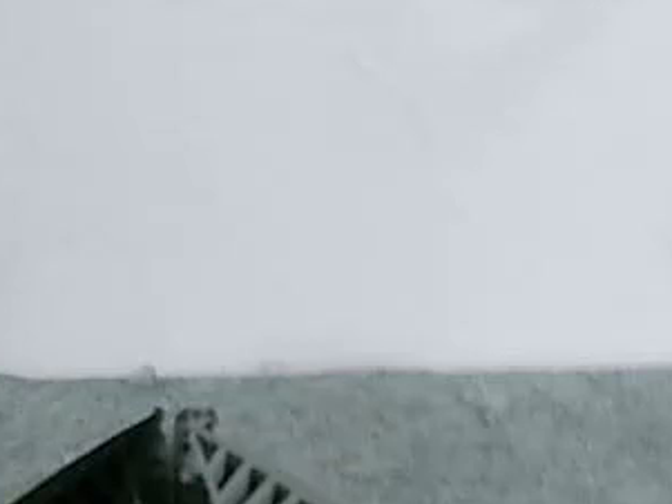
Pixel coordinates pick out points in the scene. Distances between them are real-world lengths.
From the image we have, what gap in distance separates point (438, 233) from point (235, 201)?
0.309 feet

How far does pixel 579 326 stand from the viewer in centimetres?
49.4

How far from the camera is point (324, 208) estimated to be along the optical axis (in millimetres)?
459

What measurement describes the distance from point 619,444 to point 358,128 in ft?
0.56

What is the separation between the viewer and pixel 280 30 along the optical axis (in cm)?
42.8

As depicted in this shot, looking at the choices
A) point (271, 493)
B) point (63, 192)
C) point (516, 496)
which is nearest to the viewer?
point (271, 493)

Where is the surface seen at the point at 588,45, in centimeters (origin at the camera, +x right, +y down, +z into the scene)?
(10.5, -8.7, 44.7)

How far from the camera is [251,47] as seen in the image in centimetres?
42.9

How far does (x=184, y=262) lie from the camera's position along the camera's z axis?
459 millimetres

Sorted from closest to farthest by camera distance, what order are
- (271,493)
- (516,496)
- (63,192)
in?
1. (271,493)
2. (516,496)
3. (63,192)

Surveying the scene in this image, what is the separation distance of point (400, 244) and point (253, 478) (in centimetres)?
35.2

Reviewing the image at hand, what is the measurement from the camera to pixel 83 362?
46.3cm

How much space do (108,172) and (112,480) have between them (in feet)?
1.11

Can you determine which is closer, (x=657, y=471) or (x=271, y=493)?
(x=271, y=493)

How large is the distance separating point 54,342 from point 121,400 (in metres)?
0.06

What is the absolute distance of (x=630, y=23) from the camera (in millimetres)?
447

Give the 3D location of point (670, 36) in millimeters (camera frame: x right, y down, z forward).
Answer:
(140, -90, 451)

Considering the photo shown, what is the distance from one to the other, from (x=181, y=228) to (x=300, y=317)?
71mm

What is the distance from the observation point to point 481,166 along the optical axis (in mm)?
461

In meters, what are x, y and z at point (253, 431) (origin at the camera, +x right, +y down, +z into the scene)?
(-0.034, 0.075, 0.418)

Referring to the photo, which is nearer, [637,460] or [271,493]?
[271,493]

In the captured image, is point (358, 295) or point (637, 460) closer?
point (637, 460)

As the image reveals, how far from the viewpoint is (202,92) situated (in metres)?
0.43
